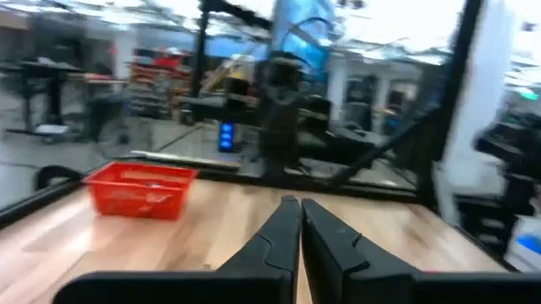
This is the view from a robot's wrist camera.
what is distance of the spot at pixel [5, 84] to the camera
134.1 inches

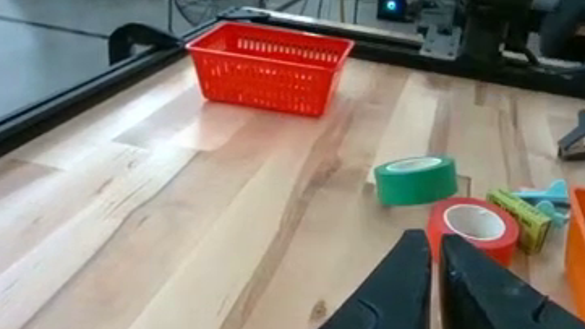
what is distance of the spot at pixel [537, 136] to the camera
17.8 inches

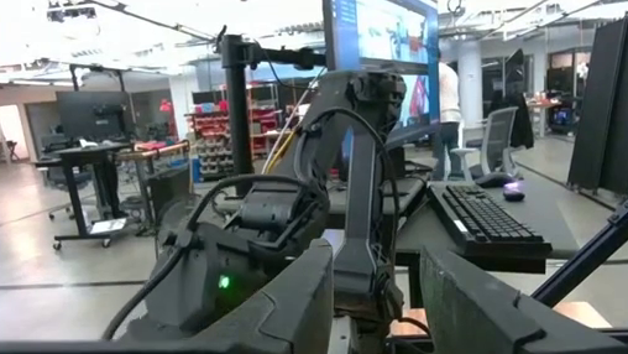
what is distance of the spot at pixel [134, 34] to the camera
205.4 inches

